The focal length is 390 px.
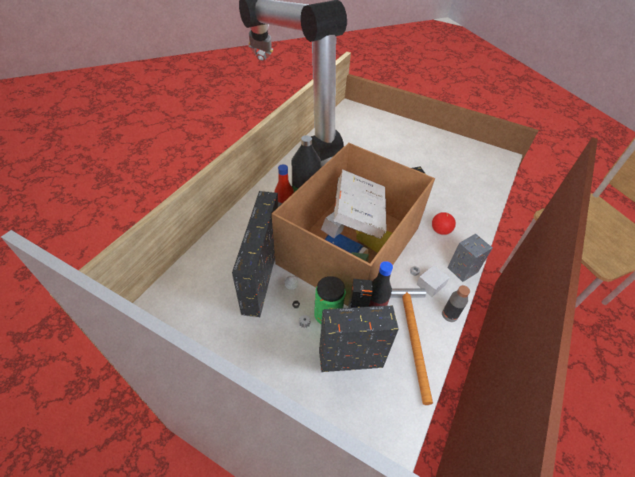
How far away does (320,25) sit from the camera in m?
1.098

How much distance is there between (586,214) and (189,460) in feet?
5.500

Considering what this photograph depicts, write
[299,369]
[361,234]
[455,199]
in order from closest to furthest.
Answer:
[299,369], [361,234], [455,199]

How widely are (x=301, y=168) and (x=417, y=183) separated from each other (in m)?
0.361

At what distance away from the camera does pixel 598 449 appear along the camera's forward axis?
1628 mm

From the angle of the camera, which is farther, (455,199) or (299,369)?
(455,199)

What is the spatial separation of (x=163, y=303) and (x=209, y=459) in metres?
0.836

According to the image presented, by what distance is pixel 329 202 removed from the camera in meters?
1.330

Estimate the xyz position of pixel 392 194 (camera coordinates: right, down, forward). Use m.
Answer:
(0.247, -0.145, 1.281)

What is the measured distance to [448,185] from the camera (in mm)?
1471

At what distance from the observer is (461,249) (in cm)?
112.3

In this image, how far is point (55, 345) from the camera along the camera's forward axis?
183.9 cm

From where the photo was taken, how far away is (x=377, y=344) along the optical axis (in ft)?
2.905

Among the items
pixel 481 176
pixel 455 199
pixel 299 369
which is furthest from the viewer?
pixel 481 176

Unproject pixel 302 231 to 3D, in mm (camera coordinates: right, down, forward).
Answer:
(-40, -17, 1003)

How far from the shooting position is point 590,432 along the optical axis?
5.487 feet

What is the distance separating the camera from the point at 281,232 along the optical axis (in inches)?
41.81

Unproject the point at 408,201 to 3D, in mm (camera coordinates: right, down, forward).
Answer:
(295, -120, 1262)

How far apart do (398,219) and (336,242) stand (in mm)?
290

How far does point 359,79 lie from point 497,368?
1.311 meters

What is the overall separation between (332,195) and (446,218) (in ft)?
1.254

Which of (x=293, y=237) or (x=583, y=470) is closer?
(x=293, y=237)
